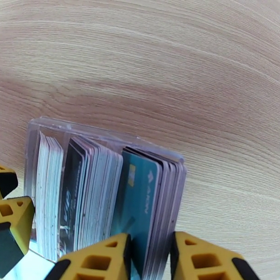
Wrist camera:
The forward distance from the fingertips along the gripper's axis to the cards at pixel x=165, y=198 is 0.006 m.
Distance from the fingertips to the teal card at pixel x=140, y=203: 0.022 m.
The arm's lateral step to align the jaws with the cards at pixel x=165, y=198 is 0.005 m right.
